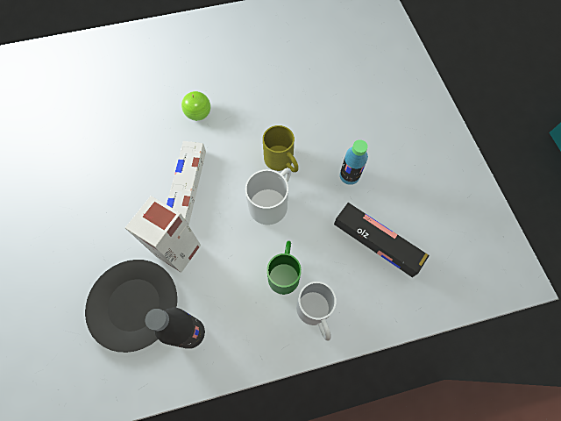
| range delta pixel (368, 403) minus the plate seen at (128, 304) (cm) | 65 |
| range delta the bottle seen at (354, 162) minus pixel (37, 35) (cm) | -134 |
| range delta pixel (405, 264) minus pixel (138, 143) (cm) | -15 |
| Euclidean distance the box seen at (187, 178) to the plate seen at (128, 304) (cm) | 29 |
